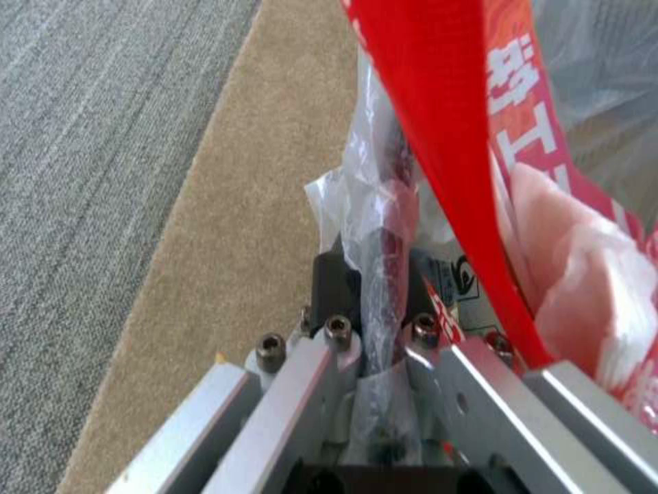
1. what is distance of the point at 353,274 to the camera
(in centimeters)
12.5
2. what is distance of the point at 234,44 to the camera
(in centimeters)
56.8
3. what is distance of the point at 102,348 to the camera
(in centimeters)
35.9
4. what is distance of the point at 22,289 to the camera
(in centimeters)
36.5
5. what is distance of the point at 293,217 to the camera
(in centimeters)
45.8
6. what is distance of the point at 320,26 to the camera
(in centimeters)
62.7
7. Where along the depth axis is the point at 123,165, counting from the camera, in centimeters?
44.5
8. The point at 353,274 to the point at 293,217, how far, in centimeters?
34.0
